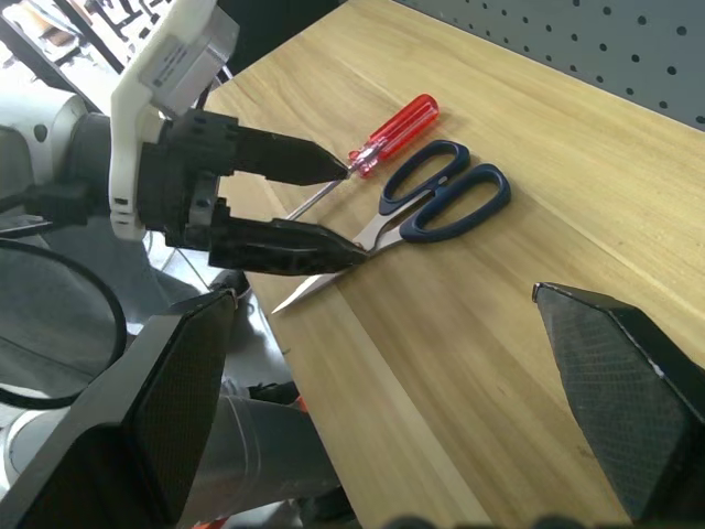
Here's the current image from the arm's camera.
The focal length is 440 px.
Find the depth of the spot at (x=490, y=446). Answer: 20.9 cm
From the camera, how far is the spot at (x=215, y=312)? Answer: 9.3 cm
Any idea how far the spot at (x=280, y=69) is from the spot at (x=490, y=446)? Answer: 46.9 cm
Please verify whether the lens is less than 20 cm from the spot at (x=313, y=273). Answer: No
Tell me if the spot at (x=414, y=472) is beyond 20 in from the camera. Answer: No
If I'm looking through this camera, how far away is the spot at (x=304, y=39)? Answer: 54.0 cm
